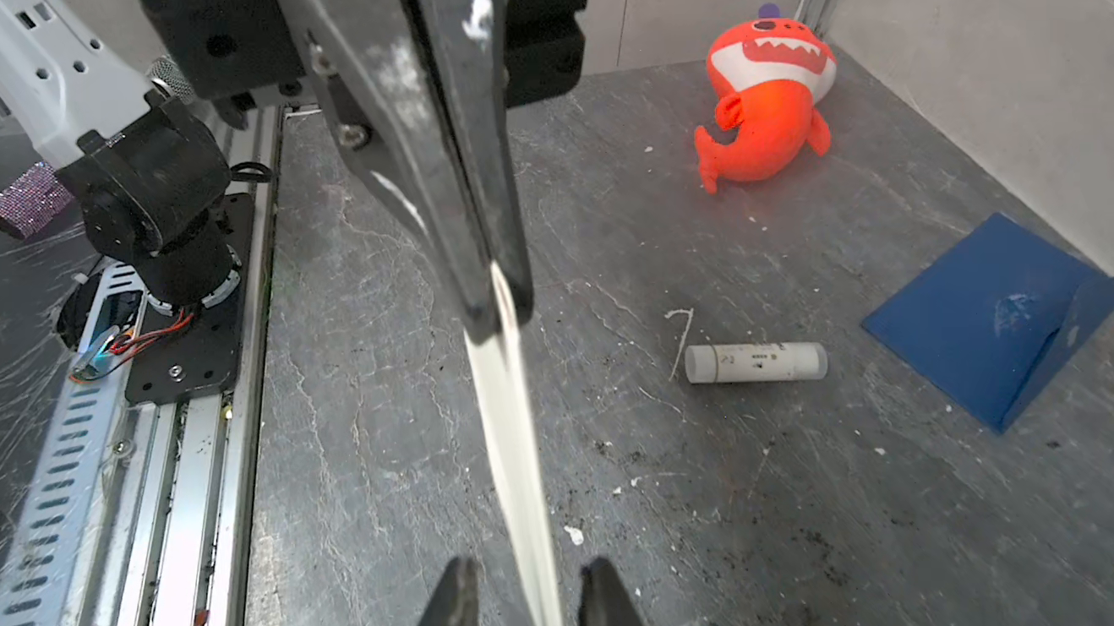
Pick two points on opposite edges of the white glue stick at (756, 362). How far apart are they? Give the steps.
Real size ≈ 10.4 cm
Edge pixels: (681, 364), (827, 361)
Size in pixels = √((827 - 681)² + (364 - 361)²) = 146 px
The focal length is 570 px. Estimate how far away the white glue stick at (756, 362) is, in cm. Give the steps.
Depth = focal length × real size / size in pixels = 570 × 10.4 / 146 = 40.6 cm
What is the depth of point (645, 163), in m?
0.586
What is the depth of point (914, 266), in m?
0.498
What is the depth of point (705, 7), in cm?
77.1
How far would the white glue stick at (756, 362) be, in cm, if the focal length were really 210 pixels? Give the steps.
Depth = focal length × real size / size in pixels = 210 × 10.4 / 146 = 15.0 cm
